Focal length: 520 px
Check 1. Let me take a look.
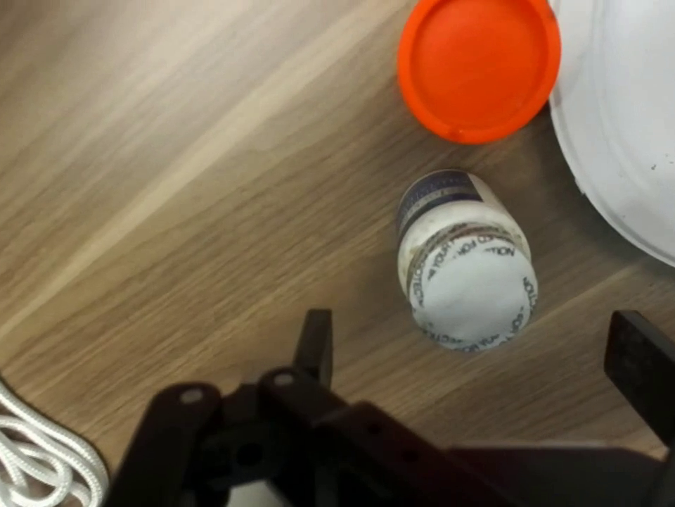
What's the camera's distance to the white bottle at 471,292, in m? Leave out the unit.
0.154

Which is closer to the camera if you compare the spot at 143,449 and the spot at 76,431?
spot at 143,449

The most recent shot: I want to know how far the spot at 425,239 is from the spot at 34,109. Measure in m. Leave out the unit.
0.185

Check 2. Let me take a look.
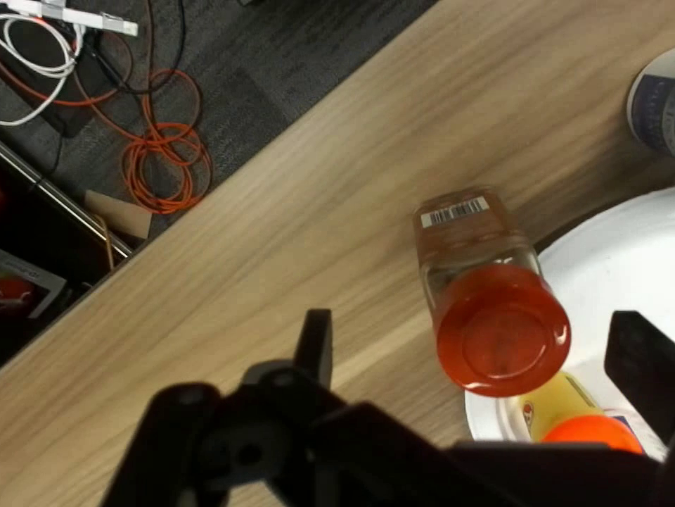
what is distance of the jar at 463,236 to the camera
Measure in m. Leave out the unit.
0.198

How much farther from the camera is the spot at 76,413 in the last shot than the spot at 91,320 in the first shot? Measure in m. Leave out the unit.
0.058

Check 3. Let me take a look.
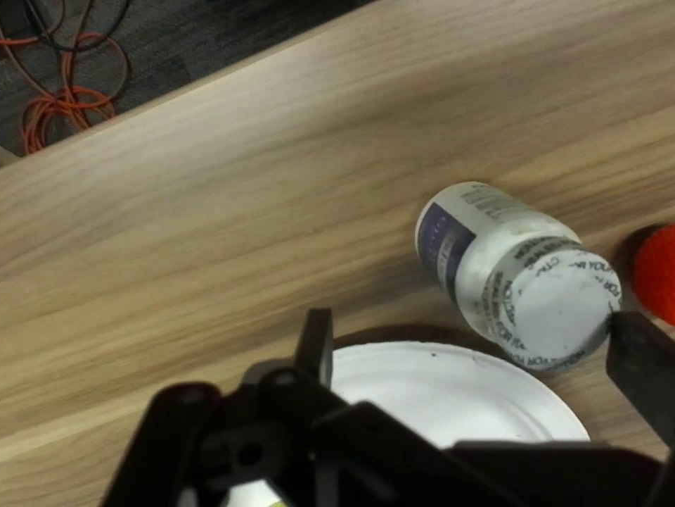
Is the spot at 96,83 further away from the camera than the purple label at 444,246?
yes

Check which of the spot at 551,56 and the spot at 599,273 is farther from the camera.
spot at 551,56

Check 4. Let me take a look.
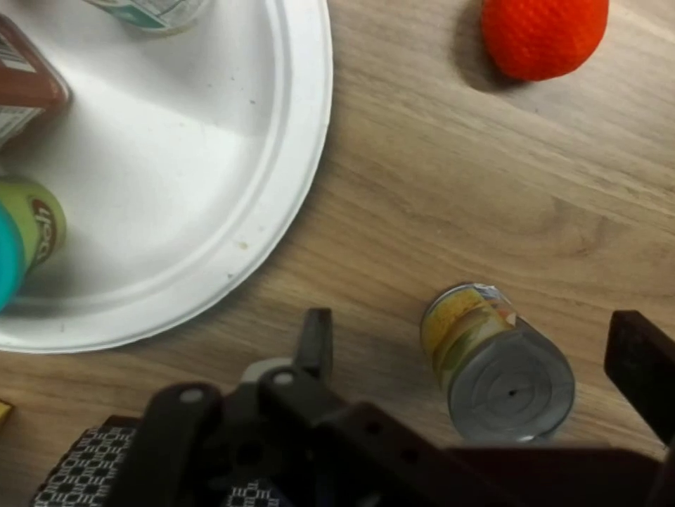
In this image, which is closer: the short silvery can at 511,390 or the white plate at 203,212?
short silvery can

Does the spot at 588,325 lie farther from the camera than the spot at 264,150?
yes

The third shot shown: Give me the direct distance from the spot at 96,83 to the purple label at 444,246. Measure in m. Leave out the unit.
1.298

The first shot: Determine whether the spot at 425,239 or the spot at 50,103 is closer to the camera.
spot at 425,239

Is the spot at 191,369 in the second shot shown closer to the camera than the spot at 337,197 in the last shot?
no

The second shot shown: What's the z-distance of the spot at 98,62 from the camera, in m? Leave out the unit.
1.300

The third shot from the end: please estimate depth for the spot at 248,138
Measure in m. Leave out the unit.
1.330

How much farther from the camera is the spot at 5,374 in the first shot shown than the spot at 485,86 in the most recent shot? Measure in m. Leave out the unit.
0.080

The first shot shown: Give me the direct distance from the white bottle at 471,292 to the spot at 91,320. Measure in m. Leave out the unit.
0.205

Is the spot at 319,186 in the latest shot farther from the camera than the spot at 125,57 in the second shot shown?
no

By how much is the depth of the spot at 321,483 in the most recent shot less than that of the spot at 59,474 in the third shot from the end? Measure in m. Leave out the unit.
0.255

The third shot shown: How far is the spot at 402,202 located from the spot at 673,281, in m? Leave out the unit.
0.113

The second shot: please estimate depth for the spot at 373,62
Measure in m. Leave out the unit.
0.235

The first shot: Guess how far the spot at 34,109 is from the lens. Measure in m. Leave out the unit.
0.236

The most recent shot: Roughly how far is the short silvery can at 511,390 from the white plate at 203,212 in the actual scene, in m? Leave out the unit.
0.138

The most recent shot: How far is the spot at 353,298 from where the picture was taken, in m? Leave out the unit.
0.231

